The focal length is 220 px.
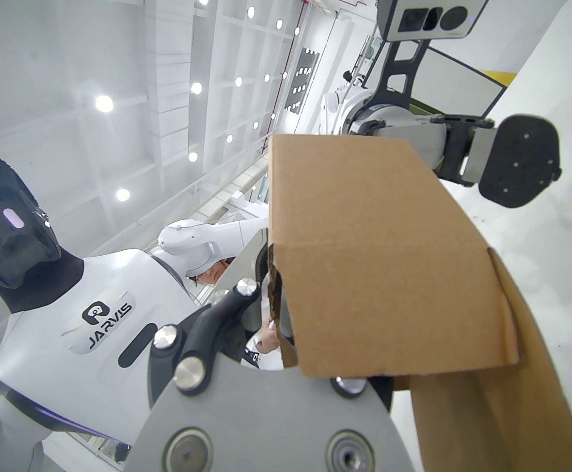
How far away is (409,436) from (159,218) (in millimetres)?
5467

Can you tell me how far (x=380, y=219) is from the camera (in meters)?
0.082

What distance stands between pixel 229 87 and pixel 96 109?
2.820m

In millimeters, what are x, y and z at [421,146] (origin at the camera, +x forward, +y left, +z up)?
(167, -110, 61)

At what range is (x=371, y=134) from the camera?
0.168 metres

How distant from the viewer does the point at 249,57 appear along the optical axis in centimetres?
490.2

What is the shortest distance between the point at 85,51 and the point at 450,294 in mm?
4406

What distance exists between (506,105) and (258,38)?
6.123 metres

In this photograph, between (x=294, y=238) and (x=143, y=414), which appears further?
(x=143, y=414)

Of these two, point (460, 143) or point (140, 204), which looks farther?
point (140, 204)

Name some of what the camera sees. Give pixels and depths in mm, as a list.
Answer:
- cardboard [367, 251]: 71 mm

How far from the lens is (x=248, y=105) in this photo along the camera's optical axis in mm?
5702

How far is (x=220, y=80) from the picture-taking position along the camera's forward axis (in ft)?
15.163

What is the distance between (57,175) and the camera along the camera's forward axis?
9.643 ft

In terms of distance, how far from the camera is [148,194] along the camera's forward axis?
14.948 ft

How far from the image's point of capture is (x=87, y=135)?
3.065 meters

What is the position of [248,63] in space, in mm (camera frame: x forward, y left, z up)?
(4959, 872, 3789)

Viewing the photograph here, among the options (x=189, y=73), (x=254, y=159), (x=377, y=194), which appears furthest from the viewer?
(x=254, y=159)
